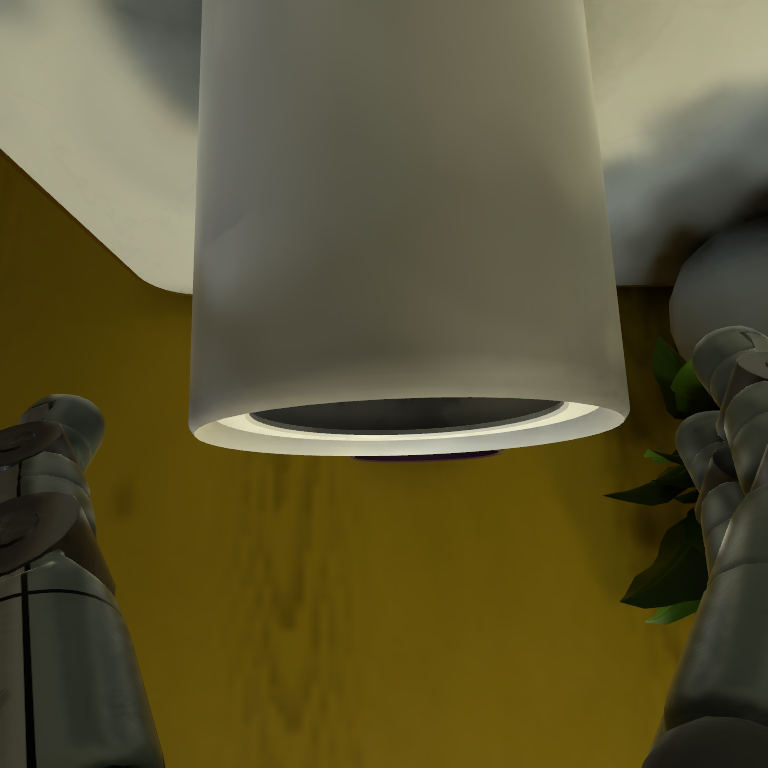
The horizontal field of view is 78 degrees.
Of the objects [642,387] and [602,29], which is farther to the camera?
[642,387]

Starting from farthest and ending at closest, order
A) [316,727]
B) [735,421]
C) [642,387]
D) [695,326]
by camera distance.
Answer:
[642,387]
[316,727]
[695,326]
[735,421]

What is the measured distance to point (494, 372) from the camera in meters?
0.09

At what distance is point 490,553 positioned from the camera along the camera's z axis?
36.9 centimetres

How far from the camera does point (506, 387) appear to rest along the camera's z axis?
8.6 cm

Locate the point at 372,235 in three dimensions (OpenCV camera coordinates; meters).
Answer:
(-0.002, -0.028, 0.091)

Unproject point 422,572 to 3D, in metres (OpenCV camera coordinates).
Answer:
(0.030, 0.146, 0.365)

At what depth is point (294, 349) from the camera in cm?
9.0

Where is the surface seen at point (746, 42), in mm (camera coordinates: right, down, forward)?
(145, -136, 188)

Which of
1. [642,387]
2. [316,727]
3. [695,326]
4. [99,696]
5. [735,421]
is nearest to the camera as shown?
[99,696]

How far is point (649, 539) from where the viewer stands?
1.225 ft

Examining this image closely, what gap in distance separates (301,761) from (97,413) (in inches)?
13.18

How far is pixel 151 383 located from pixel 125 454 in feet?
0.20

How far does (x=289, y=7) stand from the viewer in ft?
0.35

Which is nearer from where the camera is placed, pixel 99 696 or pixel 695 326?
pixel 99 696

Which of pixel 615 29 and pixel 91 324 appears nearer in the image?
pixel 615 29

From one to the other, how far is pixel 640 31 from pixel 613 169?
3.33 inches

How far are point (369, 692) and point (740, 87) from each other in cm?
41.7

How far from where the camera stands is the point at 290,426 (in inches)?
6.62

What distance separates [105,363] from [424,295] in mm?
396

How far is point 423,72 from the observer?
98 mm

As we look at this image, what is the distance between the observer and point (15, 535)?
0.07 m

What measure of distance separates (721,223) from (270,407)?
0.35 m
